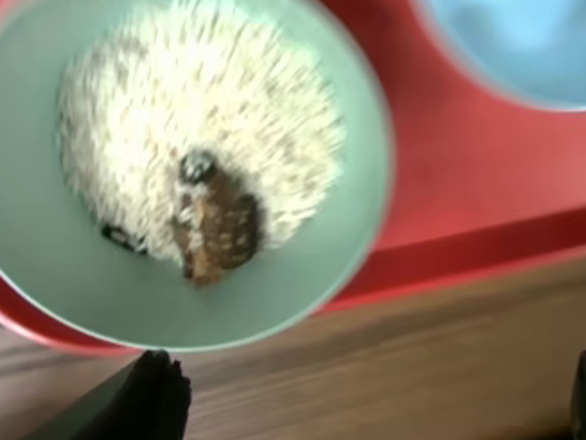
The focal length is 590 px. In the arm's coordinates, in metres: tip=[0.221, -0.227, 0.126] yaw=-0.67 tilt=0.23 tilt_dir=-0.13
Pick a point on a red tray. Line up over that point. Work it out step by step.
Red tray: pixel (529, 185)
Where the gripper would land: (314, 165)
Error right in the picture ≈ 0.090 m
Error up in the picture ≈ -0.020 m
Picture right, in the arm's axes = (cos(yaw), sin(yaw)) = (cos(-0.67), sin(-0.67)) = (0.784, -0.621)
Picture up, in the arm's axes = (-sin(yaw), cos(yaw)) = (0.621, 0.784)
Move = error right · picture right + error up · picture up = 0.090 · (0.784, -0.621) + (-0.020) · (0.621, 0.784) = (0.058, -0.072) m
Goal = tip + move = (0.221, -0.227) + (0.058, -0.072) = (0.279, -0.299) m
Distance to move = √(0.058² + (-0.072)²) = 0.092 m
Already lined up (within 0.02 m)? 0.092 ≥ 0.02, so no
